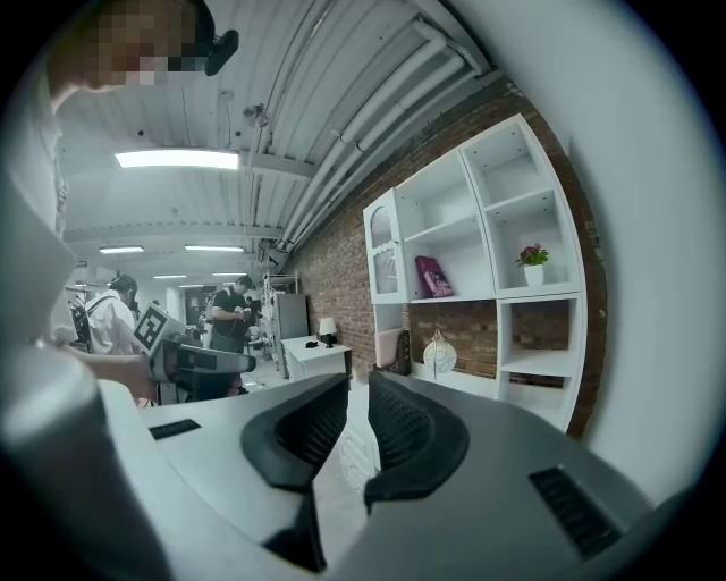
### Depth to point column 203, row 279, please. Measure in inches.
129.1 inches

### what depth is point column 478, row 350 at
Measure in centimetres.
82.9 centimetres

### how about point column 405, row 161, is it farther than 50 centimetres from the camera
yes

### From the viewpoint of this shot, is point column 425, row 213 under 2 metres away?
yes

